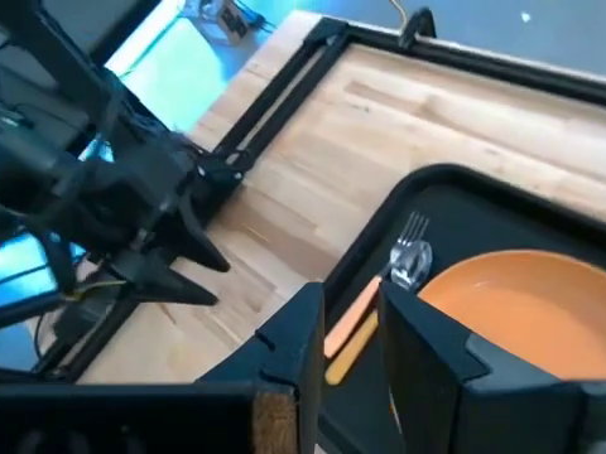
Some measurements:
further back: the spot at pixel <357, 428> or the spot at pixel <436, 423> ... the spot at pixel <357, 428>
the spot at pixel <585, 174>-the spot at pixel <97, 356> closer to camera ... the spot at pixel <585, 174>
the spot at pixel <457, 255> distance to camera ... 47.2 centimeters
